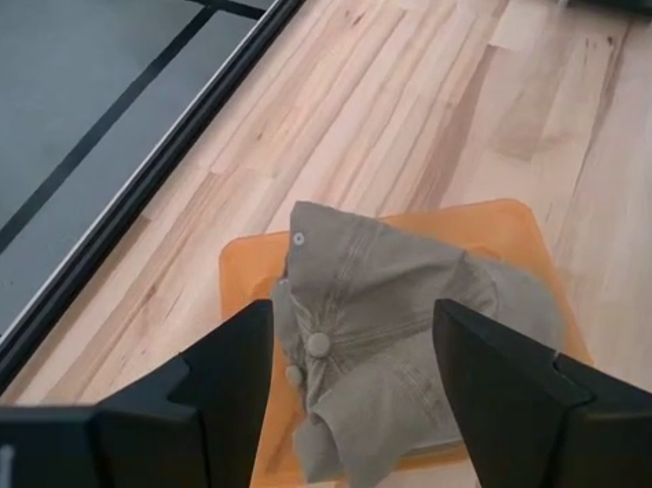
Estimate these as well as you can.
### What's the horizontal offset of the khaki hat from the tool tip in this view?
2.4 centimeters right.

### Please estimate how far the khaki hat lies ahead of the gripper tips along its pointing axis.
16.1 centimeters.

